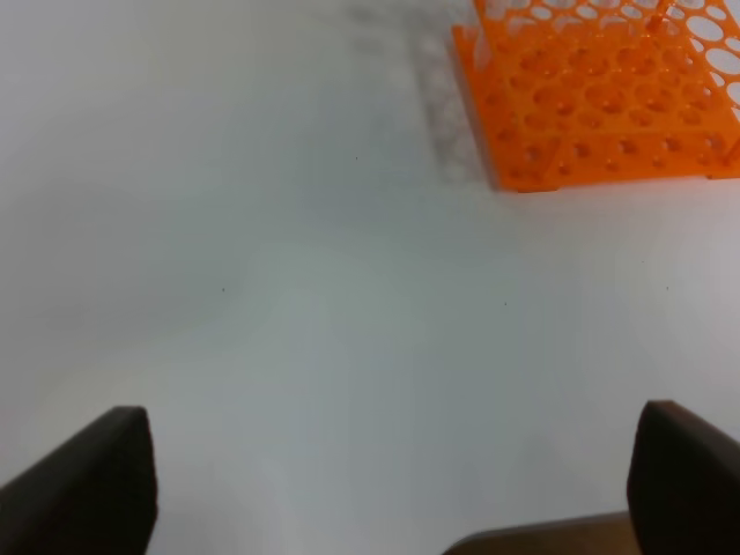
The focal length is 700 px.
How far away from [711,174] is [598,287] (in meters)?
0.131

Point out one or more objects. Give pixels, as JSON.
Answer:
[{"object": "test tube rack", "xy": [590, 104]}]

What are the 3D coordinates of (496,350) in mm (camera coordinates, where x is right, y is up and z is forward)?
(64, -38, 377)

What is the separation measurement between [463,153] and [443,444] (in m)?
0.204

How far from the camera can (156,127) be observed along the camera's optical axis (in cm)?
43.6

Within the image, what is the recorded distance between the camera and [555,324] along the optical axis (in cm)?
39.3

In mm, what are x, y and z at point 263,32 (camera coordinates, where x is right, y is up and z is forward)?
(-82, 177, 505)

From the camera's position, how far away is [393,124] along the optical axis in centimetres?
46.9

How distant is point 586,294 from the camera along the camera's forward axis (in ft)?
1.340

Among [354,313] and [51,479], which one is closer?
[51,479]

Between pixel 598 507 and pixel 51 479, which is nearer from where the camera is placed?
pixel 51 479

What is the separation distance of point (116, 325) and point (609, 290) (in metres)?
0.274

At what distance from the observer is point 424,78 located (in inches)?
19.71

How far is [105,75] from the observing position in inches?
17.99

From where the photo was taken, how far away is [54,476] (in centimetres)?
9.5

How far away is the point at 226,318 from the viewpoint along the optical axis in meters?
0.366

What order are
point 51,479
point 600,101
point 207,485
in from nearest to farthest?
point 51,479 → point 207,485 → point 600,101

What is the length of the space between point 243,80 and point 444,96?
0.138 meters
